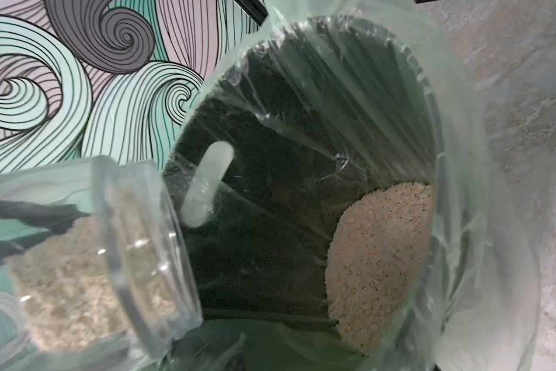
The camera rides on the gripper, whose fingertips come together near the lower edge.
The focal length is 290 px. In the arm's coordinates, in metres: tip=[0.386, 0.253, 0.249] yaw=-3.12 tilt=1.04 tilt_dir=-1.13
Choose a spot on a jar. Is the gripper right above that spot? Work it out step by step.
Jar: at (44, 281)
Where the gripper would land: (470, 358)
Error right in the image ≈ -0.059 m
Error up in the image ≈ 0.022 m
Image right, in the arm's axes = (cos(yaw), sin(yaw)) = (cos(-3.12), sin(-3.12)) = (-1.000, -0.022)
Image up, in the arm's axes = (-sin(yaw), cos(yaw)) = (0.022, -1.000)
Move = error right * image right + error up * image up = -0.059 * (-1.000, -0.022) + 0.022 * (0.022, -1.000) = (0.059, -0.021) m
Target = tip + move = (0.386, 0.253) + (0.059, -0.021) = (0.445, 0.232) m
Length of the move = sqrt(0.059^2 + (-0.021)^2) = 0.063 m
Lined up (within 0.02 m)? 0.063 >= 0.02, so no
